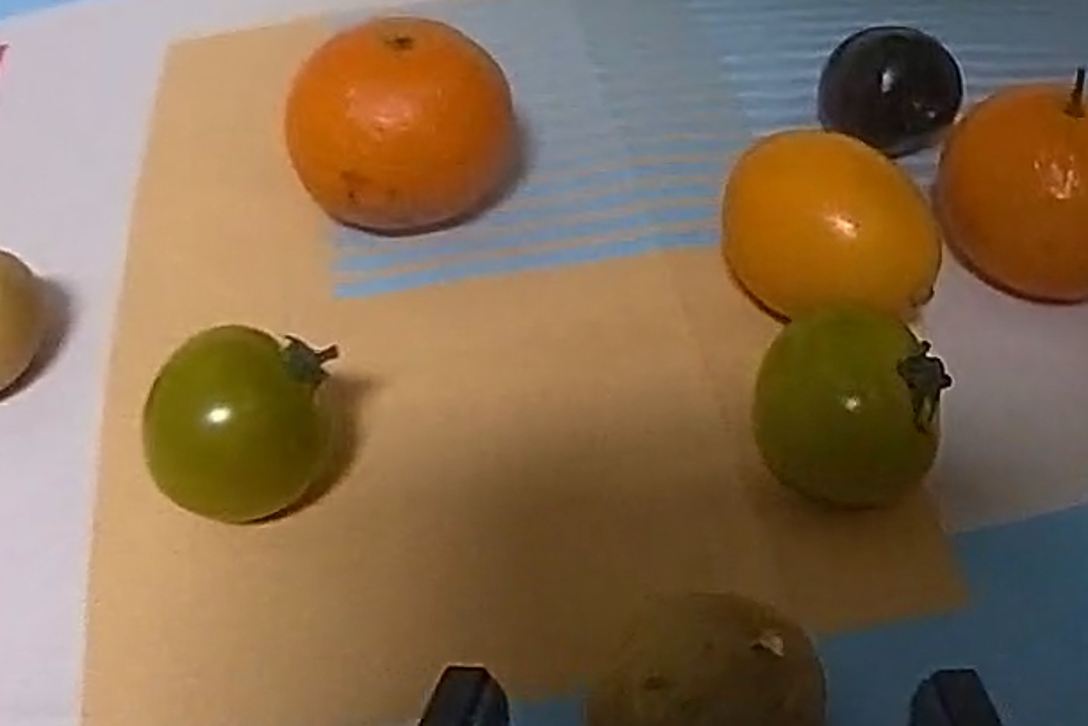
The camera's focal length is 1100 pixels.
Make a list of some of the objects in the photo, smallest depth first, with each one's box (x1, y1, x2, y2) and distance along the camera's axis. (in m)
1. green tomato: [143, 325, 335, 523], 0.139 m
2. green tomato: [753, 305, 949, 508], 0.147 m
3. orange fruit: [721, 130, 942, 319], 0.167 m
4. orange fruit: [284, 16, 519, 234], 0.173 m

